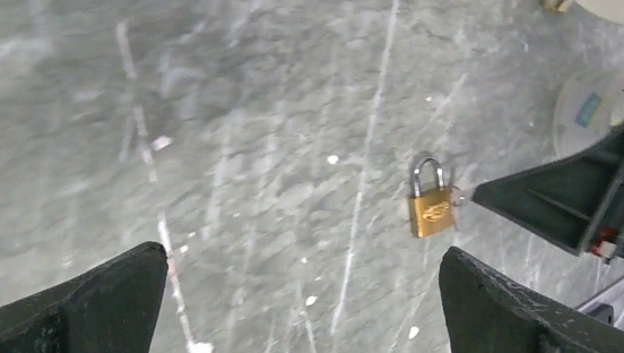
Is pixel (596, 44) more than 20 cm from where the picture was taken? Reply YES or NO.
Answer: YES
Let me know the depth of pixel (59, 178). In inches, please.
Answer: In this image, the depth of pixel (59, 178) is roughly 9.4 in.
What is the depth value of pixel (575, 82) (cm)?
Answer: Pixel (575, 82) has a depth from the camera of 46.4 cm.
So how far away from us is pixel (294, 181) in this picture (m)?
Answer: Pixel (294, 181) is at a depth of 0.310 m.
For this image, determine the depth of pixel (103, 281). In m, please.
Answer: Pixel (103, 281) is at a depth of 0.109 m.
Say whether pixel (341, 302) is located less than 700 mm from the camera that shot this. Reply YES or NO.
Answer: YES
